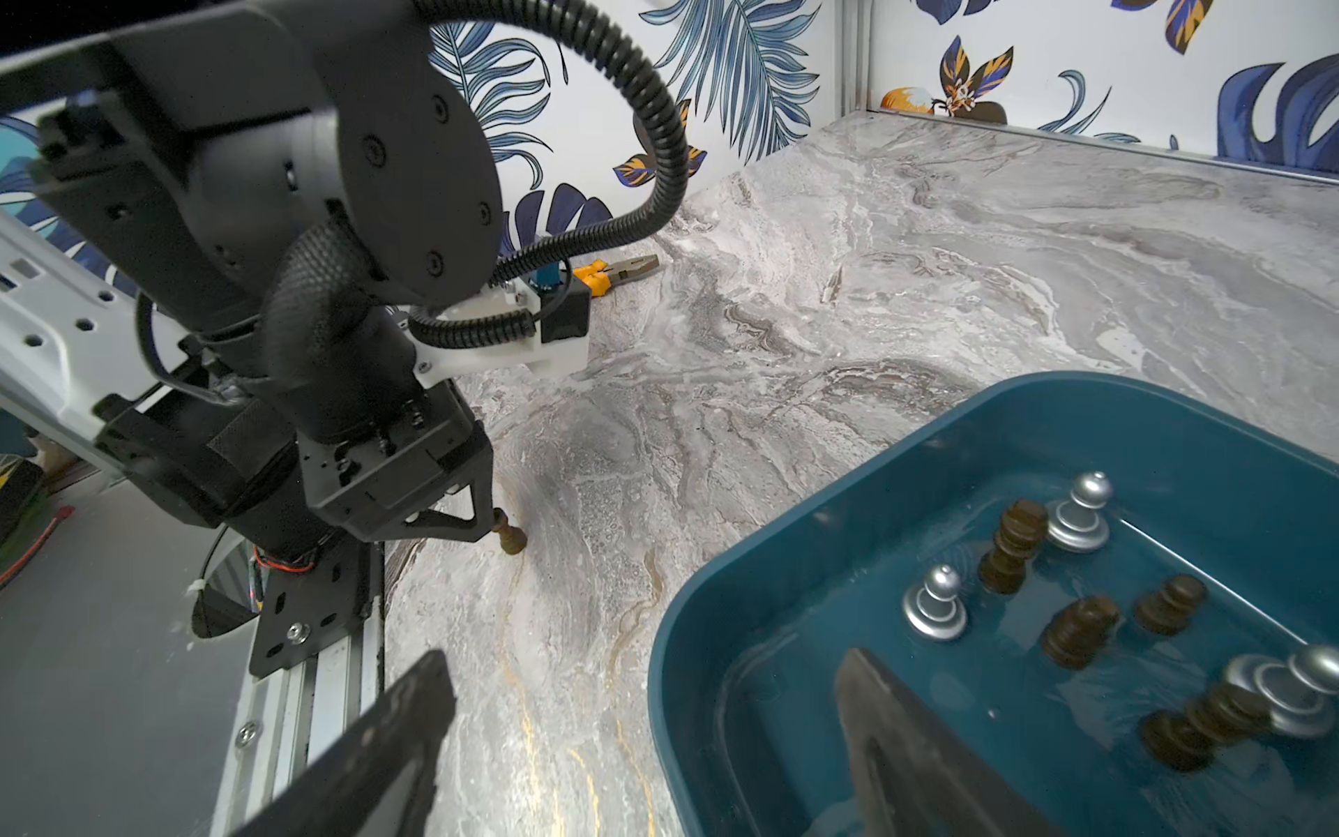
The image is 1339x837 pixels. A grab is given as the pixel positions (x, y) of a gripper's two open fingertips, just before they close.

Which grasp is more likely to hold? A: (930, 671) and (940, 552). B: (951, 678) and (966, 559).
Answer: A

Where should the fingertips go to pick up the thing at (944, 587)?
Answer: [[888, 587], [982, 635]]

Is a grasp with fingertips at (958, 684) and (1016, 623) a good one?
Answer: No

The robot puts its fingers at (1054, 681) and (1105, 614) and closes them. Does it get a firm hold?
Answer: Yes

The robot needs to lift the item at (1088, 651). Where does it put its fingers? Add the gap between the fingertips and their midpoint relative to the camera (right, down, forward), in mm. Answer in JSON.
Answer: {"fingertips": [[1061, 597], [1089, 691]], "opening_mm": 35, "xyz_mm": [175, 89, 192]}

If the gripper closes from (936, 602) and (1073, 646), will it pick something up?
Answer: No

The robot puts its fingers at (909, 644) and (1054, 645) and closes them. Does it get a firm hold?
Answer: No

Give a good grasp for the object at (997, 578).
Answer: [[962, 534], [1057, 583]]

